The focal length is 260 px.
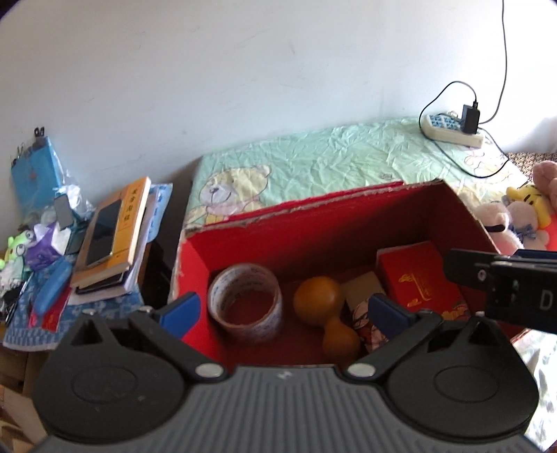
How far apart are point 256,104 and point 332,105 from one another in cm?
18.3

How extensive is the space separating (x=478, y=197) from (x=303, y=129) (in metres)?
0.431

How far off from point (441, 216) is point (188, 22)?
58.1cm

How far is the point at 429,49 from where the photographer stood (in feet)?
1.530

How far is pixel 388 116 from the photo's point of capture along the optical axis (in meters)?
0.605

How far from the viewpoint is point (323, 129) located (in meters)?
0.608

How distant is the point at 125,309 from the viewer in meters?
0.343

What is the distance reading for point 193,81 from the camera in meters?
0.481

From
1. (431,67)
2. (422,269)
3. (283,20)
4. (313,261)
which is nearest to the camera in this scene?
(422,269)

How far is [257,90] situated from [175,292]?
19.45 inches

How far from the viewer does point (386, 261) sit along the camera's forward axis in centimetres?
28.3

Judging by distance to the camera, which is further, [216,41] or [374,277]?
[216,41]

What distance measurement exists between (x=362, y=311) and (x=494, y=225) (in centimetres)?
20.1

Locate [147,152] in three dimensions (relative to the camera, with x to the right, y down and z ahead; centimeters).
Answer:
(-35.9, -20.3, 57.4)

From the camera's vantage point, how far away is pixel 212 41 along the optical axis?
1.395 ft

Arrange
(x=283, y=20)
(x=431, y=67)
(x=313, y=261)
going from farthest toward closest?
(x=431, y=67), (x=283, y=20), (x=313, y=261)

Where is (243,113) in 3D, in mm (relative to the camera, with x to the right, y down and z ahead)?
(-103, -275, 559)

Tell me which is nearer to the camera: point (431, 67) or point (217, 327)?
point (217, 327)

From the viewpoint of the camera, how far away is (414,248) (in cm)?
28.7

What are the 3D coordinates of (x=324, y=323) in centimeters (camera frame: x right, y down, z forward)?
(3.8, 9.6, 25.7)

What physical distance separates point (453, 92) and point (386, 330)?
0.766 metres

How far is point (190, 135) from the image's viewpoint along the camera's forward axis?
1.872ft

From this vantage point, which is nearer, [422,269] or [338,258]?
[422,269]
